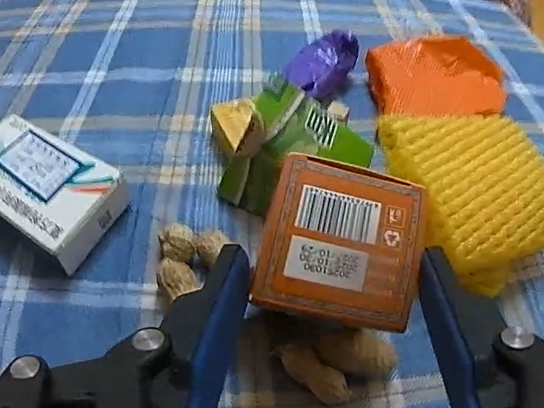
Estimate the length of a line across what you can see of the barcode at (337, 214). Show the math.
True size ~ 2.2 cm
Opposite edges: (299, 205), (378, 225)
Size in pixels = sqrt((378 - 299)**2 + (225 - 205)**2) = 81 px
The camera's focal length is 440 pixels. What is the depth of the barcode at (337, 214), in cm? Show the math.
Distance from the camera = focal length * true size / size in pixels = 440 * 2.2 / 81 = 12.0 cm
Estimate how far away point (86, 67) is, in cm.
25.6
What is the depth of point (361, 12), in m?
0.362
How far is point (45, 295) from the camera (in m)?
0.145
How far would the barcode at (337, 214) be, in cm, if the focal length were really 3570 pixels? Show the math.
Distance from the camera = focal length * true size / size in pixels = 3570 * 2.2 / 81 = 97.0 cm
